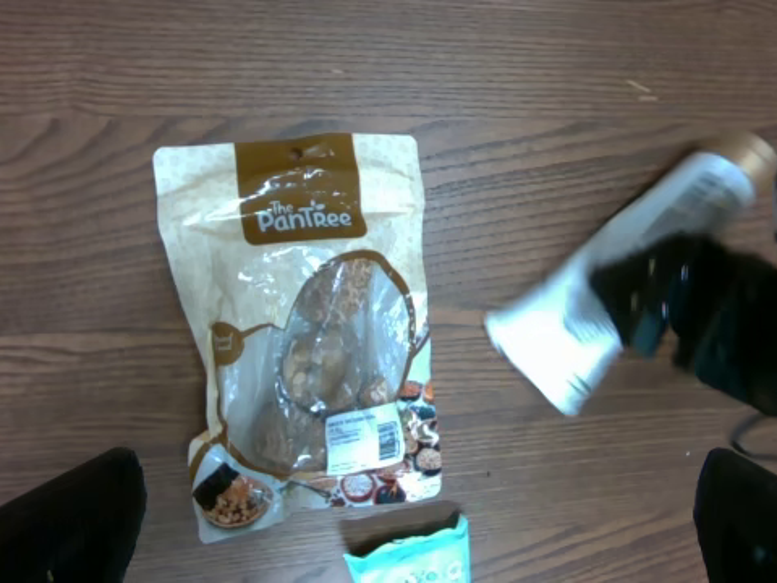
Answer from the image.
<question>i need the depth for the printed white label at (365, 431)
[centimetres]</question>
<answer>Approximately 31.5 centimetres.</answer>
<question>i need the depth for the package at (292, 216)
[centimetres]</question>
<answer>Approximately 29.6 centimetres.</answer>
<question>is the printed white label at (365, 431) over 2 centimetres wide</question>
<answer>Yes.</answer>
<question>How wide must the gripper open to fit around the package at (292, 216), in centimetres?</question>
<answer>Approximately 13.4 centimetres.</answer>
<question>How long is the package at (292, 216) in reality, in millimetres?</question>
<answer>Approximately 217 millimetres.</answer>
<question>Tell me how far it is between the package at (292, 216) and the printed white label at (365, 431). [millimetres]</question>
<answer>Approximately 133 millimetres.</answer>
